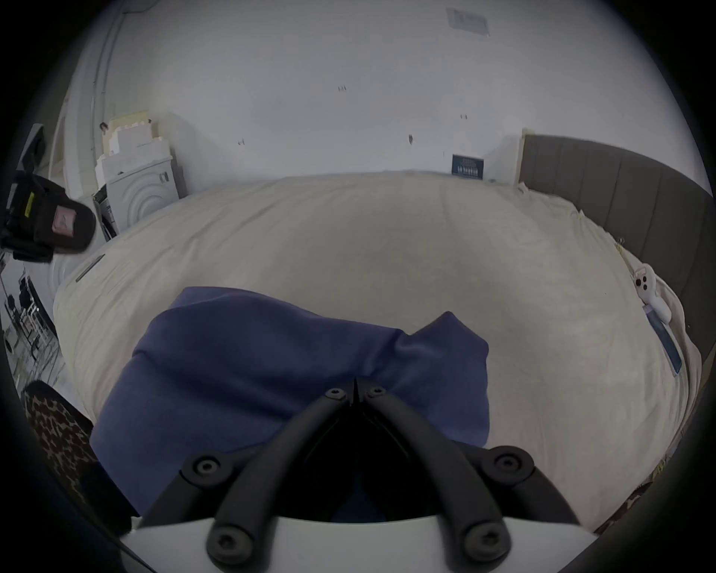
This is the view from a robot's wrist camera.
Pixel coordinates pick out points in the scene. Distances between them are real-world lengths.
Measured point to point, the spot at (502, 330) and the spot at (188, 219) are 28.7 inches apart.
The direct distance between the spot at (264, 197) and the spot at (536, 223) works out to 26.9 inches.
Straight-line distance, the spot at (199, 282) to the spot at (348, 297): 7.7 inches.
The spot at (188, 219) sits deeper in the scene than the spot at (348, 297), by 10.7 inches.
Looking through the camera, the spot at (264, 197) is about 21.0 inches away.
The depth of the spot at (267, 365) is 4.5 inches.
